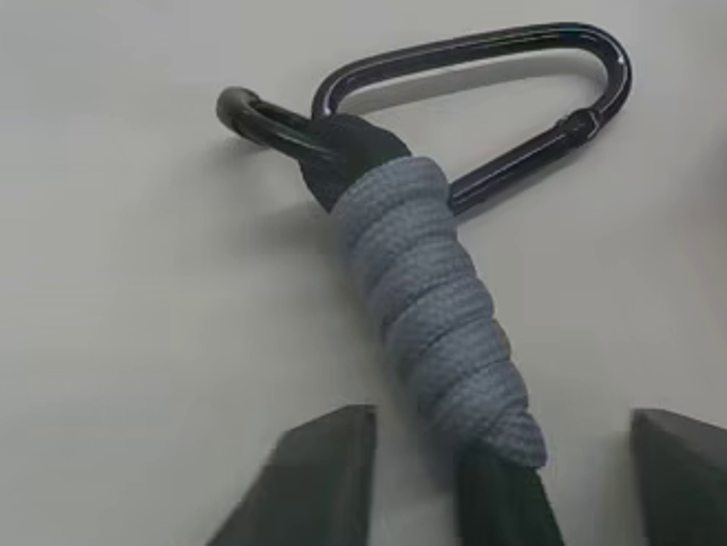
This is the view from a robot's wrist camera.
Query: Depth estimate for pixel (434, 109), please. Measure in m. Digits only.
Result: 0.121
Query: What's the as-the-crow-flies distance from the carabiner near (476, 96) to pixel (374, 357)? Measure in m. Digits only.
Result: 0.041
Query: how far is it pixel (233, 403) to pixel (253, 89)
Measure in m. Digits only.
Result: 0.045
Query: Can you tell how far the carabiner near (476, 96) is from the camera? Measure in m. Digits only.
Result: 0.122
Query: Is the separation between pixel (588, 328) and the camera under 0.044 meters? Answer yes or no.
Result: no
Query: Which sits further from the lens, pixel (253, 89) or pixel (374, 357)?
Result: pixel (253, 89)
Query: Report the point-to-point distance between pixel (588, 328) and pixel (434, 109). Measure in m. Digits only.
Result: 0.038
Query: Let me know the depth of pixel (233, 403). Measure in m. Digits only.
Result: 0.105
